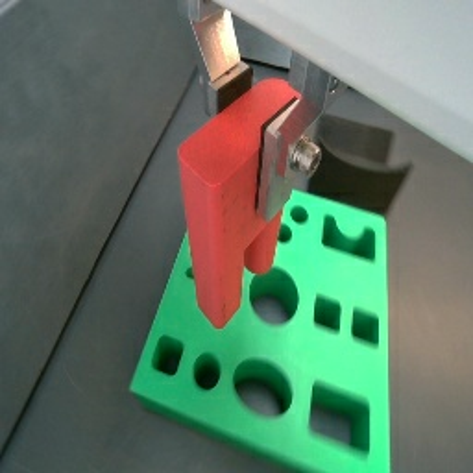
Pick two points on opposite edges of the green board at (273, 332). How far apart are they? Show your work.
Physical size ≈ 23.7 cm
Opposite edges: (150, 332), (387, 332)
Size in the image = 387 − 150 = 237 px
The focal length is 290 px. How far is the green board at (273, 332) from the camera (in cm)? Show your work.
Distance = focal length × physical size ÷ size in the image = 290 × 23.7 ÷ 237 = 29.0 cm
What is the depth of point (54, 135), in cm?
34.8
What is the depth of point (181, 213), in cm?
41.6
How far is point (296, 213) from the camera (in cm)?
37.0
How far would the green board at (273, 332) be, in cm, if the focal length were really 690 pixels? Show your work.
Distance = focal length × physical size ÷ size in the image = 690 × 23.7 ÷ 237 = 69.0 cm
